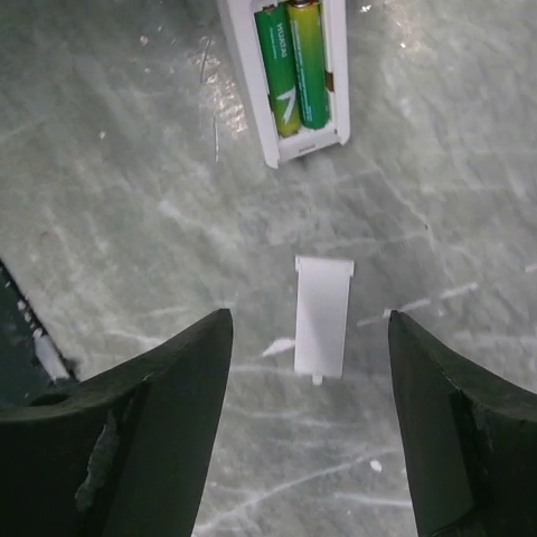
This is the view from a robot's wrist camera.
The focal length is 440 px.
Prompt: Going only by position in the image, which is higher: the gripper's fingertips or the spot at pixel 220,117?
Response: The spot at pixel 220,117

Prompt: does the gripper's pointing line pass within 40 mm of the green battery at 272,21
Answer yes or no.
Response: No

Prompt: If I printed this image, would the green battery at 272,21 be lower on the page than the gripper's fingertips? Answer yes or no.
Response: No

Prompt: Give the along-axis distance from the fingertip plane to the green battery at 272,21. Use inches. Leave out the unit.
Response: 2.1

